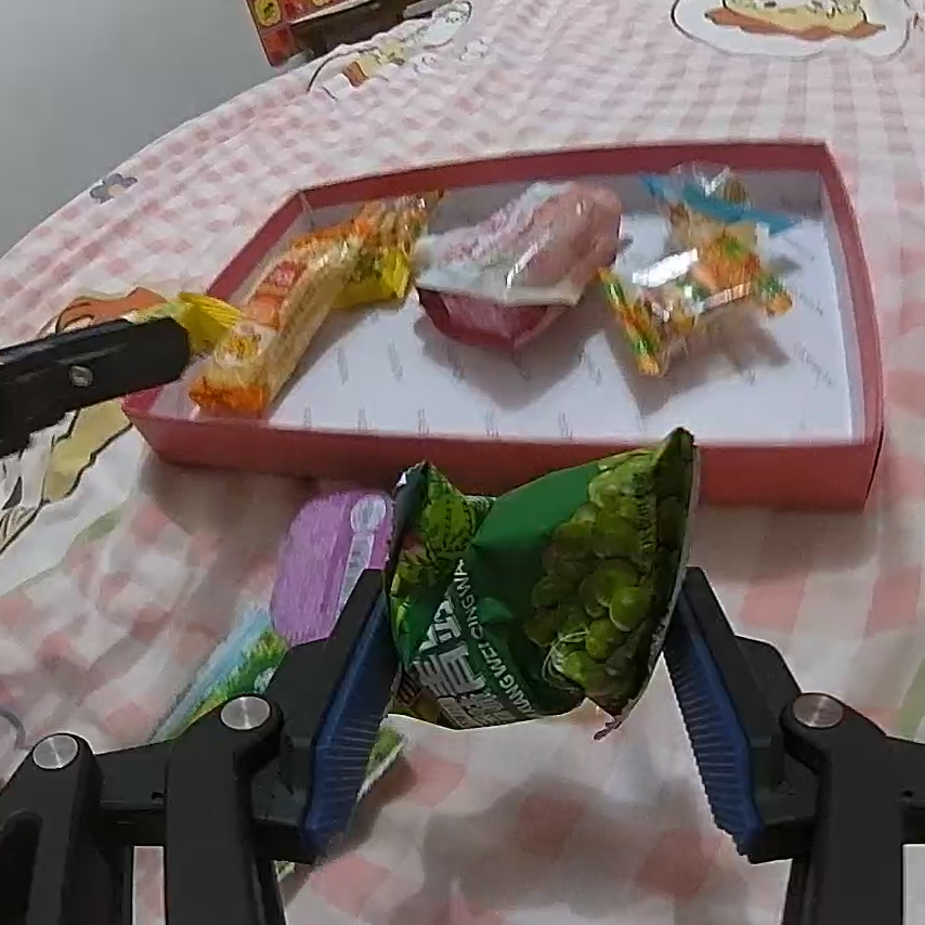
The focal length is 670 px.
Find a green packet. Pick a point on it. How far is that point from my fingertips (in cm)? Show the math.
Where the fingertips would meet: at (541, 596), depth ~ 12.9 cm
Green packet: at (532, 602), depth ~ 10.0 cm
Ahead = object depth - fingertip depth = 10.0 - 12.9 = -2.9 cm
Right of the fingertips ~ -0.2 cm
Down from the fingertips ~ -0.7 cm
Distance = sqrt(ahead**2 + right**2 + down**2) = sqrt((-2.9)**2 + (-0.2)**2 + (-0.7)**2) = 3.0 cm
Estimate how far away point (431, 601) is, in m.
0.103
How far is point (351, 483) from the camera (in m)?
0.230
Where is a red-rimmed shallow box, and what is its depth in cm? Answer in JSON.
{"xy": [779, 402], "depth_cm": 20.9}
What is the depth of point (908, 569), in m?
0.156
